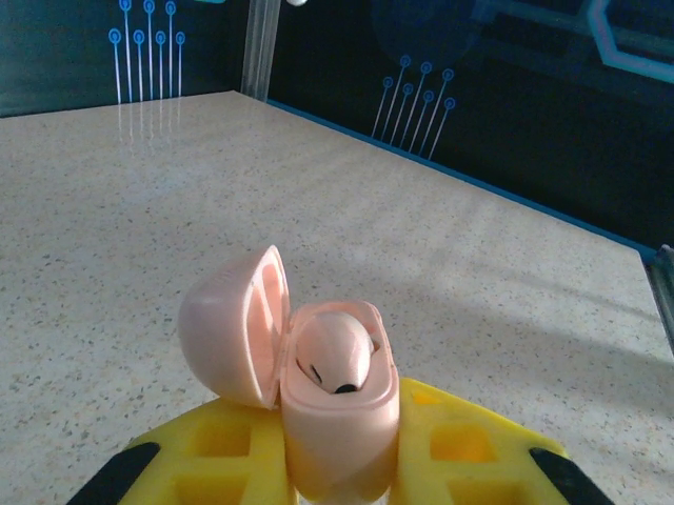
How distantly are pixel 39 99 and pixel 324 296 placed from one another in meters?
0.432

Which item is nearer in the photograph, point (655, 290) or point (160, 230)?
point (160, 230)

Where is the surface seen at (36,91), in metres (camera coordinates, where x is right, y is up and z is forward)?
(-0.349, 0.187, 0.471)

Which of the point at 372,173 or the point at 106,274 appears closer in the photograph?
the point at 106,274

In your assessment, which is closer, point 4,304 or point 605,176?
point 4,304

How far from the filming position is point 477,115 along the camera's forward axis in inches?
25.05

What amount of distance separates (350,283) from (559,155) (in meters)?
0.447

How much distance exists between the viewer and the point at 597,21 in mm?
527

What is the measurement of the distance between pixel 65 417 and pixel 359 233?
0.940 ft

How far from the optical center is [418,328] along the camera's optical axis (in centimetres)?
31.3

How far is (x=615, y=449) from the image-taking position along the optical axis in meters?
0.258

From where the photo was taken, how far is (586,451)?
0.824 feet

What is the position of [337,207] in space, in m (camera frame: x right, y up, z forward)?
(0.001, 0.049, 0.454)

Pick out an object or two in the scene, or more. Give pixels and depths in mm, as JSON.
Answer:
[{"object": "lid", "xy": [226, 331], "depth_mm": 61}, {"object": "pink charging case", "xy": [342, 442], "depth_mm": 61}]

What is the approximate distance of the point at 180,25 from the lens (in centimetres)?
60.4

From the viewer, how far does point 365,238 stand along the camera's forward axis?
16.20 inches

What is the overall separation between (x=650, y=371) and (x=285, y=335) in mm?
376

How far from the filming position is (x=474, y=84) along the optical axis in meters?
0.623
